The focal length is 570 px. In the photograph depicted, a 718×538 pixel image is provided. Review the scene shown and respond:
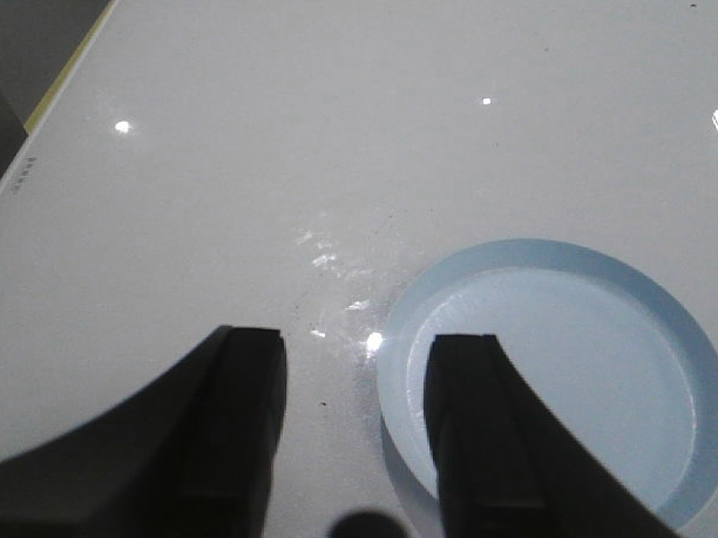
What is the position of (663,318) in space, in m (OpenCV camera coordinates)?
(0.182, 0.029, 0.349)

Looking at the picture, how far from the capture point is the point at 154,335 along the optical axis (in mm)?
375

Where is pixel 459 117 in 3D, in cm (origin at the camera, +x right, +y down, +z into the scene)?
(8.6, -12.9, 48.6)

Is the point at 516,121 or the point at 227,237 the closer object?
the point at 227,237

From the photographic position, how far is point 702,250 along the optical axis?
38.2 cm

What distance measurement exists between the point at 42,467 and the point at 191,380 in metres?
0.026

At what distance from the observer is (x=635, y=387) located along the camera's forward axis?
32.8 centimetres

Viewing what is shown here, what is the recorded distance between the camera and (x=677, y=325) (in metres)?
0.343

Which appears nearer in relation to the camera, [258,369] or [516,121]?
[258,369]

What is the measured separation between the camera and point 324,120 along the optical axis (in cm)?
50.1

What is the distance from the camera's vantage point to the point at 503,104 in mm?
493

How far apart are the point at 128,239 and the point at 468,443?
1.302 feet

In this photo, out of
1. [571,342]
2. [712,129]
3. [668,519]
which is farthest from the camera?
[712,129]

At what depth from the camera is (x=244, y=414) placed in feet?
0.294

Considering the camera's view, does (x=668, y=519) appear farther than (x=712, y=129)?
No

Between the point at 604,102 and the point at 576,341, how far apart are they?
0.241 metres

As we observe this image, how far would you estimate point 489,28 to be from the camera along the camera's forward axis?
1.872ft

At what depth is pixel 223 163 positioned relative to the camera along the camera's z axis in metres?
0.476

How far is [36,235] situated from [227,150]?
0.159 meters

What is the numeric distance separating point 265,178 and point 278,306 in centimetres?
12.7

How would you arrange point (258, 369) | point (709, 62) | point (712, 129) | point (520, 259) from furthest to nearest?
point (709, 62), point (712, 129), point (520, 259), point (258, 369)

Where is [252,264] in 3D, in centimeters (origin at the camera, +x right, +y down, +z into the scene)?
(-7.5, -0.3, 40.4)

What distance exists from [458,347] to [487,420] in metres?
0.022
